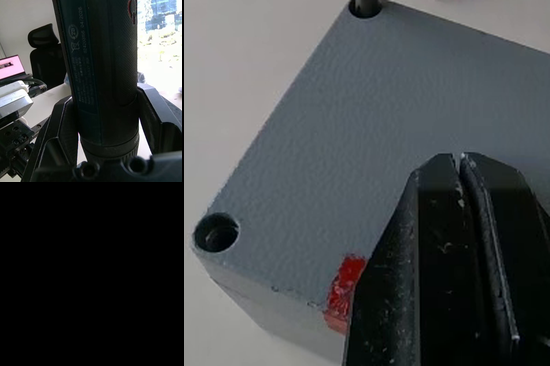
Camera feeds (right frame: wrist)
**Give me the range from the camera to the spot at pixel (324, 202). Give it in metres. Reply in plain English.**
The spot at pixel (324, 202) sits 0.102 metres from the camera.

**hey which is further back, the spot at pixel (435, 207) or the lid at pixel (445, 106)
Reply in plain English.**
Between the spot at pixel (435, 207) and the lid at pixel (445, 106), the more distant from the lens is the lid at pixel (445, 106).

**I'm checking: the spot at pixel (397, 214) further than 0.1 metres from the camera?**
No.

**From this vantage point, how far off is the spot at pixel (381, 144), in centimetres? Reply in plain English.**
From where the picture was taken, the spot at pixel (381, 144) is about 10.7 centimetres away.

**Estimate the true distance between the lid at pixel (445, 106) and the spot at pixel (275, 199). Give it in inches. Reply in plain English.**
Going straight from the lid at pixel (445, 106) to the spot at pixel (275, 199) covers 1.5 inches.

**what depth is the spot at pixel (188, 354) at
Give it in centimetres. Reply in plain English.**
The estimated depth of the spot at pixel (188, 354) from the camera is 14.1 centimetres.

